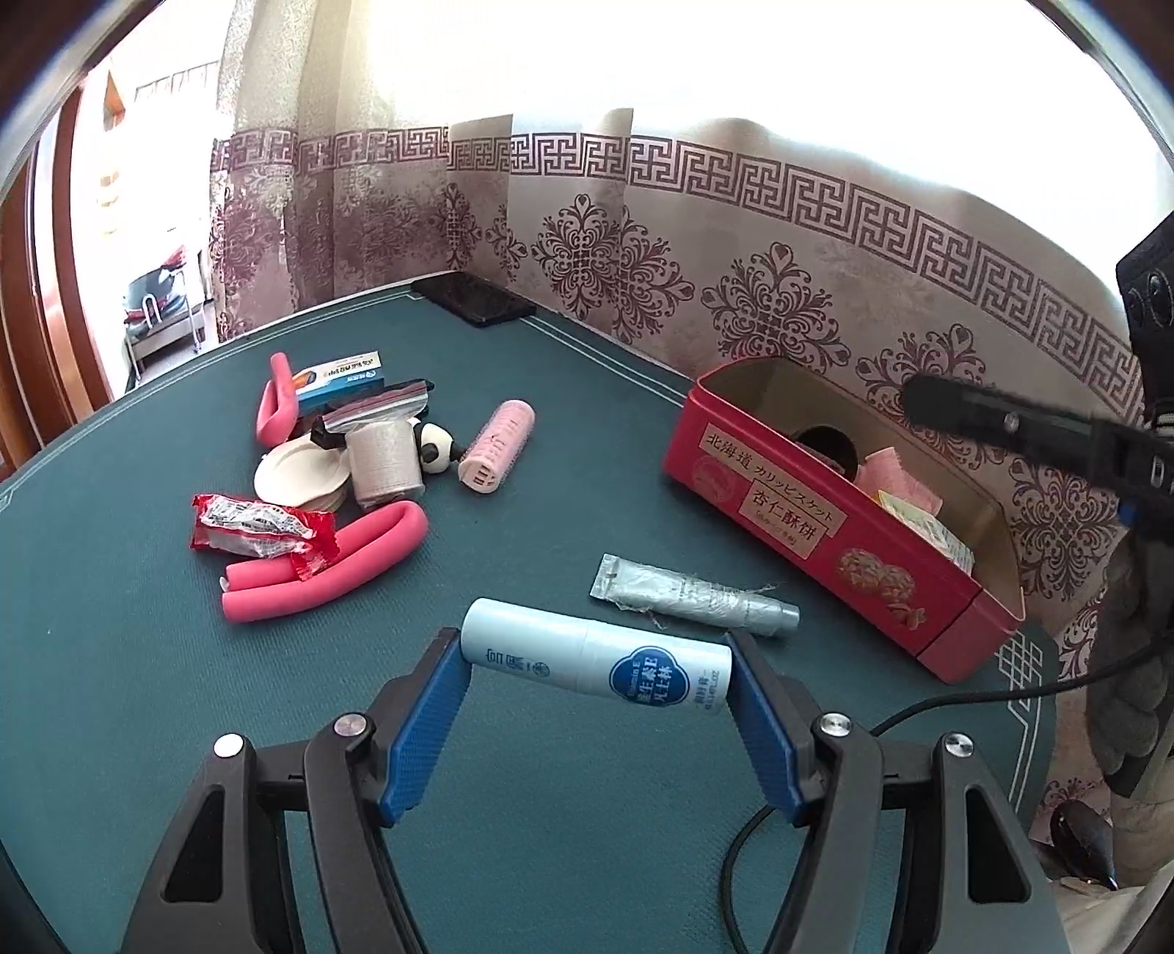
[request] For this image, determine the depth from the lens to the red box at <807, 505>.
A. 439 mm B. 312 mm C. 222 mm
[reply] C.
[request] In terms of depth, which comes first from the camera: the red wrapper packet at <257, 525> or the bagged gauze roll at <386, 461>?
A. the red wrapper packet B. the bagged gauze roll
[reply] A.
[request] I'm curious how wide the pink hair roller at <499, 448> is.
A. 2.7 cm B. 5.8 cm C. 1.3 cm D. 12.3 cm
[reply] A.
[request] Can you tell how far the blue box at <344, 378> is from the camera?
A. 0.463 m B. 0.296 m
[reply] B.
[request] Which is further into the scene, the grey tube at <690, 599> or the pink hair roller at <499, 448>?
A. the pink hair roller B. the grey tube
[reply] A.
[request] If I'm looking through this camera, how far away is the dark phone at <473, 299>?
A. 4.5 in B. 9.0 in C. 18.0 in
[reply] C.
